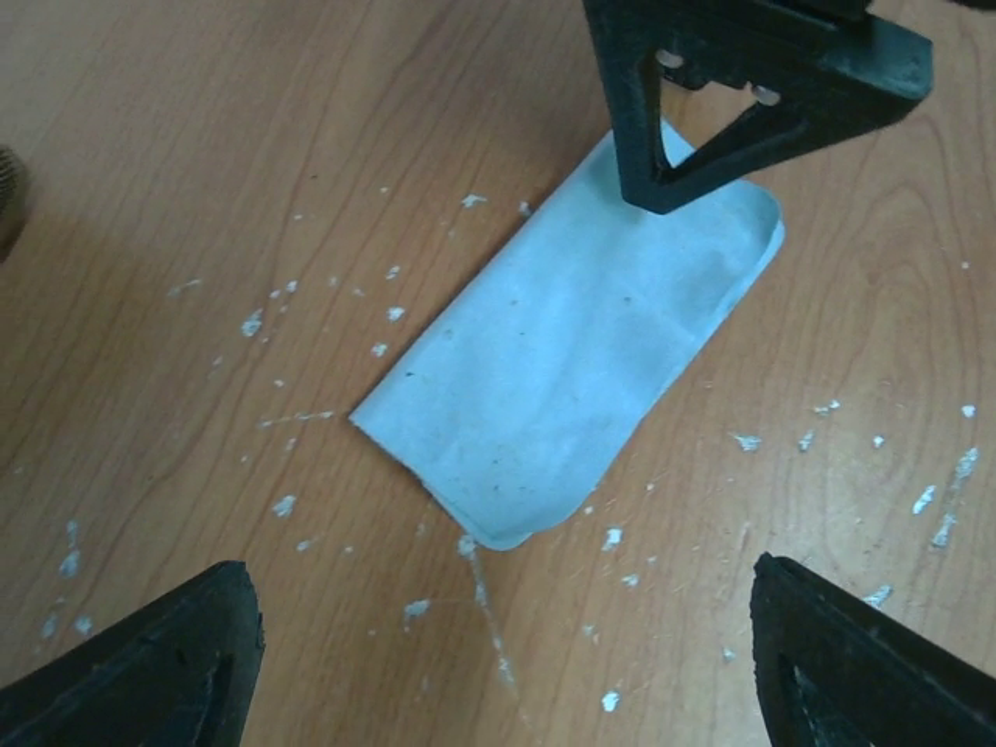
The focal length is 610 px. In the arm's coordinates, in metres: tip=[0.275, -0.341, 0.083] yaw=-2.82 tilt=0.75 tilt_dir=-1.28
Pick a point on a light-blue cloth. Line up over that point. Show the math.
Light-blue cloth: pixel (514, 403)
Where the gripper would land: (494, 588)
Offset right in the image ≈ 0.005 m
Offset up in the image ≈ 0.051 m
Image right, in the arm's axes = (cos(yaw), sin(yaw)) = (cos(-2.82), sin(-2.82)) = (-0.949, -0.316)
Image up, in the arm's axes = (-sin(yaw), cos(yaw)) = (0.316, -0.949)
Move = offset right × image right + offset up × image up = 0.005 × (-0.949, -0.316) + 0.051 × (0.316, -0.949) = (0.011, -0.050) m
Target = tip + move = (0.275, -0.341) + (0.011, -0.050) = (0.286, -0.391) m
Length of the move = √(0.011² + (-0.050)²) = 0.051 m
Lined up already (within 0.02 m)? 0.051 ≥ 0.02, so no
